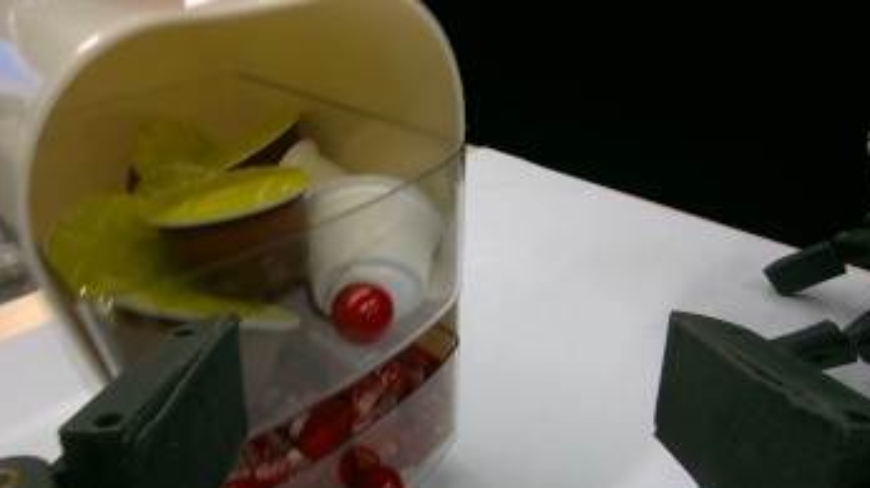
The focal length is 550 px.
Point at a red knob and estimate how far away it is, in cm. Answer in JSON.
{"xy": [363, 310], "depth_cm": 14.4}
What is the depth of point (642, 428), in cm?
28.6
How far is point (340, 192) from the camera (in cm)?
17.9
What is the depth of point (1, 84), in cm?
12.1
